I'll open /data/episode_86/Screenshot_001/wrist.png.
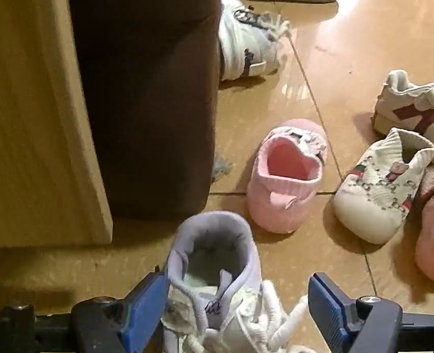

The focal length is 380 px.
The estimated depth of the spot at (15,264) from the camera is 27.7 cm.
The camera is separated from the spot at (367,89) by 47.6 cm.
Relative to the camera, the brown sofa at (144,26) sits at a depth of 18.8 cm.
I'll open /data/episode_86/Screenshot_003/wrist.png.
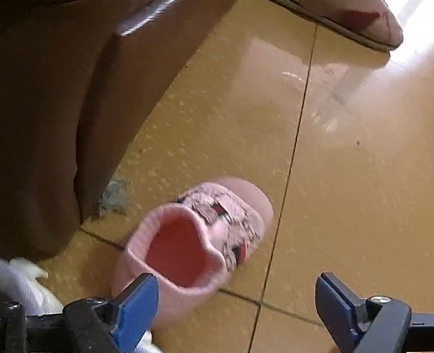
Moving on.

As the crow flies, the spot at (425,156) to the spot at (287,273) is 28.2 cm.
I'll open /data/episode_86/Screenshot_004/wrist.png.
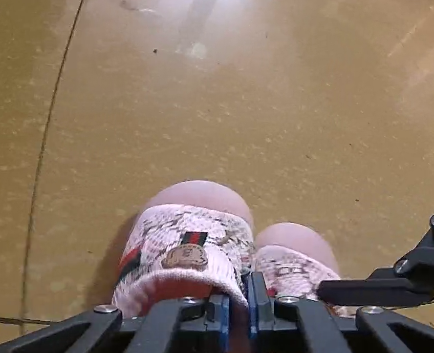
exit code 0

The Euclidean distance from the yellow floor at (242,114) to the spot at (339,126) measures 10.0 cm.
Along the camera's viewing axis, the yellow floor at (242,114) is 29.6 cm out.
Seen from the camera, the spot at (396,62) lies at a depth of 49.2 cm.
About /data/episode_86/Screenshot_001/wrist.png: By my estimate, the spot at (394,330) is 7.7 cm from the camera.
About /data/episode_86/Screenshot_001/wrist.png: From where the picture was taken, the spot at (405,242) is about 31.2 cm away.
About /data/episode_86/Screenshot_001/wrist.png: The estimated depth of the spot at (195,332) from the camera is 18.4 cm.
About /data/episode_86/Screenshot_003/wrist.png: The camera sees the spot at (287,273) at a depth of 27.6 cm.
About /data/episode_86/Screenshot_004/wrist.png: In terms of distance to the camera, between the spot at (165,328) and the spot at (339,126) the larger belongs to the spot at (339,126).
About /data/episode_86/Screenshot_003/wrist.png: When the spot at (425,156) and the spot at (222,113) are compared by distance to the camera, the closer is the spot at (222,113).
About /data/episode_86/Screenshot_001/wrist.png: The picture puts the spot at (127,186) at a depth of 27.1 cm.
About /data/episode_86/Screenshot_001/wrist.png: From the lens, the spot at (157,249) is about 29.8 cm away.
